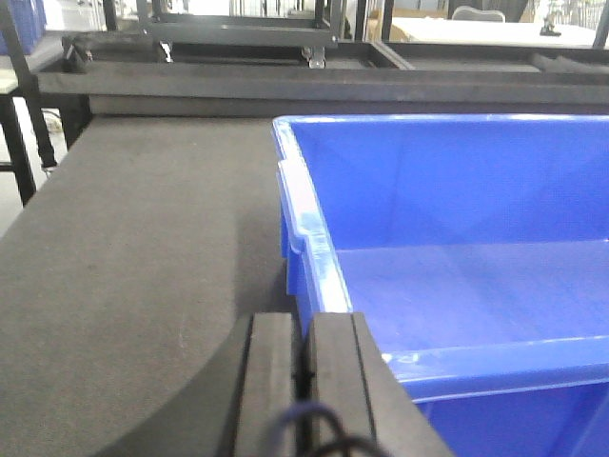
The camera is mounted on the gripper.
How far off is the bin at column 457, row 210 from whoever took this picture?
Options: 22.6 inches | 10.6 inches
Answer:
22.6 inches
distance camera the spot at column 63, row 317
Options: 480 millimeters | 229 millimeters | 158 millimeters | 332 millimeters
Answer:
480 millimeters
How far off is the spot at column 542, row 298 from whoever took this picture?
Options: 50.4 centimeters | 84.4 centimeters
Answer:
50.4 centimeters
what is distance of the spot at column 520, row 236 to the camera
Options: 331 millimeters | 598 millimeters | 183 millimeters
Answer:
598 millimeters
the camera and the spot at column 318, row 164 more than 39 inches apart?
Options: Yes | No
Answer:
No
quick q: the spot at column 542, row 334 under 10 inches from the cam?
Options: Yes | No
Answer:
No
